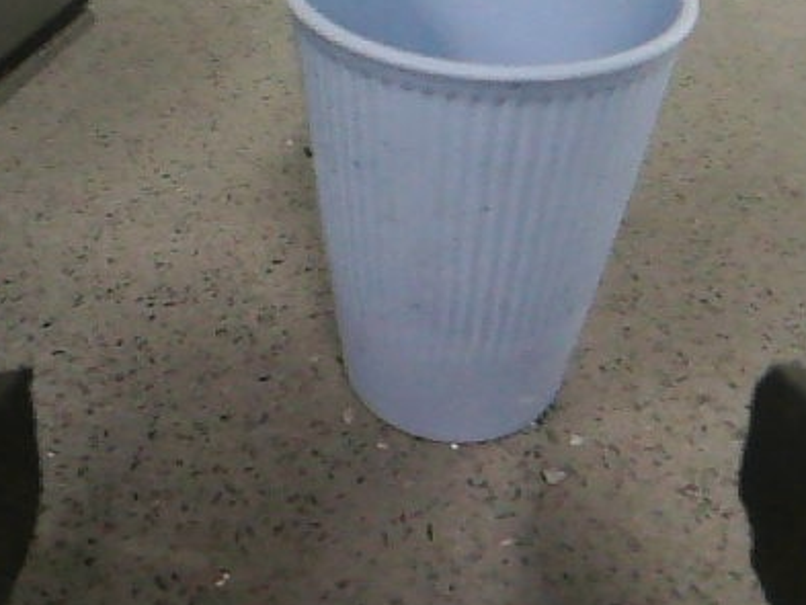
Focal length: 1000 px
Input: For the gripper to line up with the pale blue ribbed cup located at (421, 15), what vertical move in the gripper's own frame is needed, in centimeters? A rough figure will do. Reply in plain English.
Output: I'd say 2 centimeters up.
